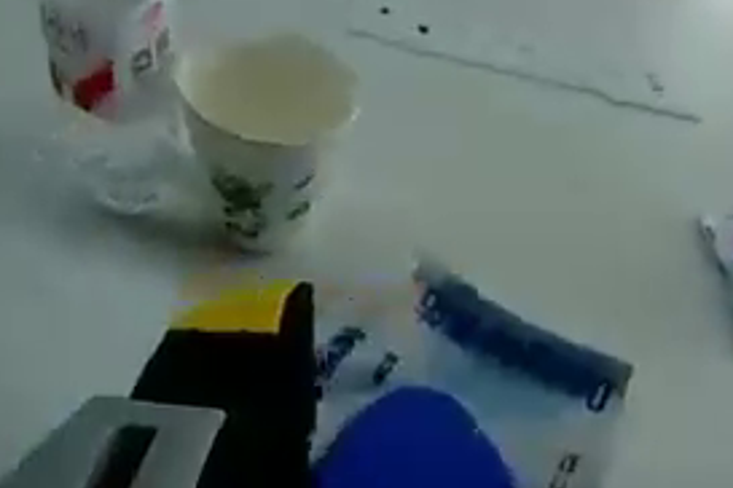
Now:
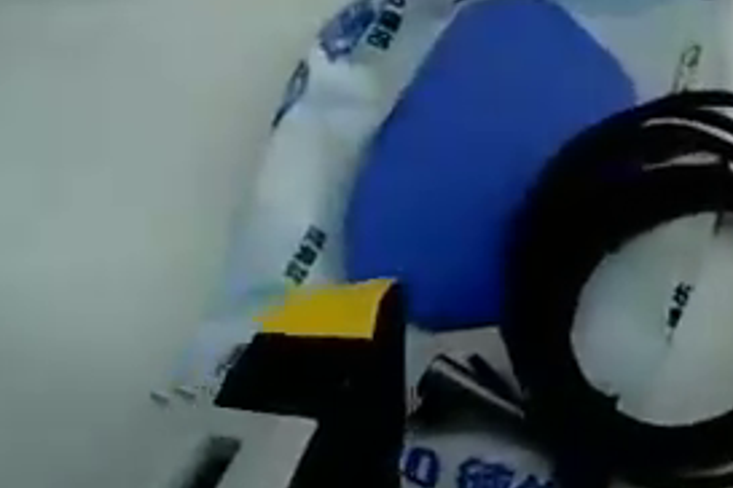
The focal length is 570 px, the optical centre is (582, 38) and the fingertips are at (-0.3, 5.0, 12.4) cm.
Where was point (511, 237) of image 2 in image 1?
out of view
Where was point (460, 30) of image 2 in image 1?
[375, 416]
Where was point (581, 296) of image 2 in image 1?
out of view
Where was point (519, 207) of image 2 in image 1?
out of view
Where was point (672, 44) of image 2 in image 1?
[554, 453]
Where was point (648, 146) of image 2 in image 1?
out of view
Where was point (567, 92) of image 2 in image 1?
[460, 486]
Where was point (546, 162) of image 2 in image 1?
out of view
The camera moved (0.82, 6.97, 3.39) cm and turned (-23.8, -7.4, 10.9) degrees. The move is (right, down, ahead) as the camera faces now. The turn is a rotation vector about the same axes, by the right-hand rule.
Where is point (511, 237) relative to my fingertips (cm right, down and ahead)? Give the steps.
Match in image 1: out of view, so can't triangulate
Estimated depth ≈ 14.2 cm
Right of the camera ≈ -1.8 cm
Down from the camera ≈ 5.2 cm
From the fingertips = (right, down, depth) - fingertips = (-1.8, 5.2, 14.2) - (-0.3, 5.0, 12.4) = (-1.5, 0.2, 1.8) cm
Between the fingers? no
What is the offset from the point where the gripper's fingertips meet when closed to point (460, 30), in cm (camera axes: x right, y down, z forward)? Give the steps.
Match in image 1: (375, 416)
Lens distortion: too large to triangulate
Estimated depth ≈ 17.8 cm
Right of the camera = (x - centre x) * depth / focal length = (460 - 582) * 17.8 / 570 = -3.8 cm
Down from the camera = (y - centre y) * depth / focal length = (30 - 38) * 17.8 / 570 = -0.2 cm
From the fingertips = (right, down, depth) - fingertips = (-3.8, -0.2, 17.8) - (-0.3, 5.0, 12.4) = (-3.5, -5.2, 5.4) cm
Between the fingers? no
